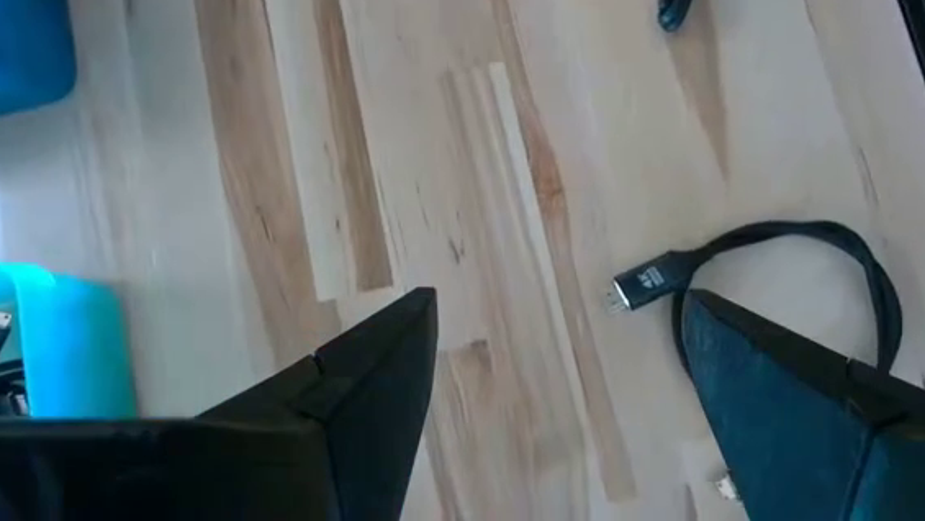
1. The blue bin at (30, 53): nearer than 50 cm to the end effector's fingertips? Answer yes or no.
Yes
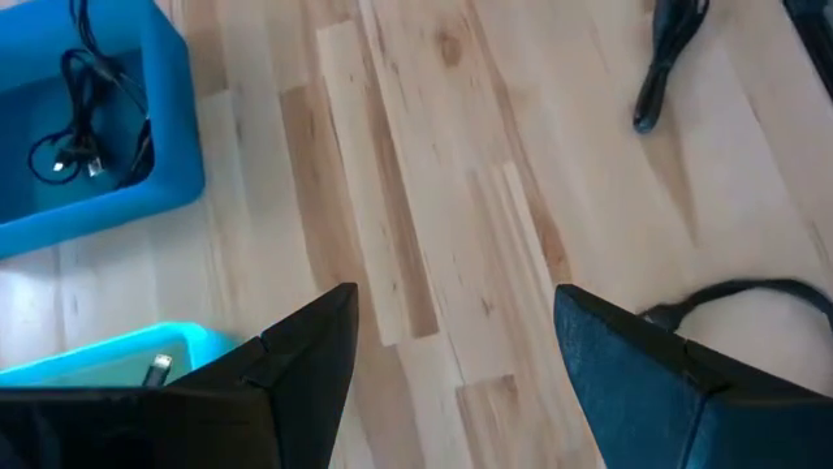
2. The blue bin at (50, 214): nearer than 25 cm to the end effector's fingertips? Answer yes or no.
No
